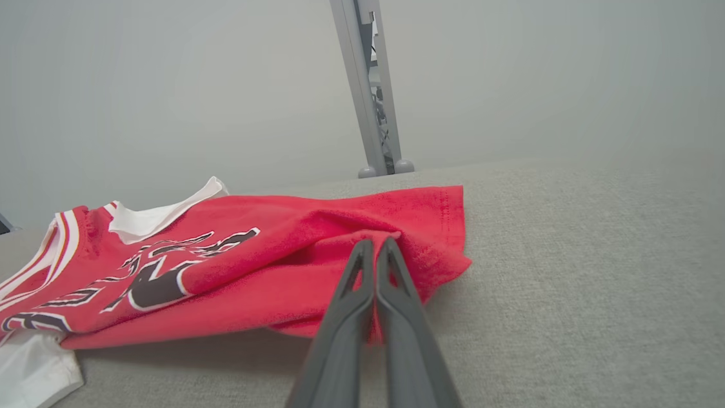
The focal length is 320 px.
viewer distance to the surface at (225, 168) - 66.8cm.
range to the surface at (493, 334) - 16.4cm.
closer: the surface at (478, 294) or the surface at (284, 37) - The surface at (478, 294).
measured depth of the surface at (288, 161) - 65.1cm.
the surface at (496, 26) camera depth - 49.7cm.
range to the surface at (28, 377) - 17.9cm.
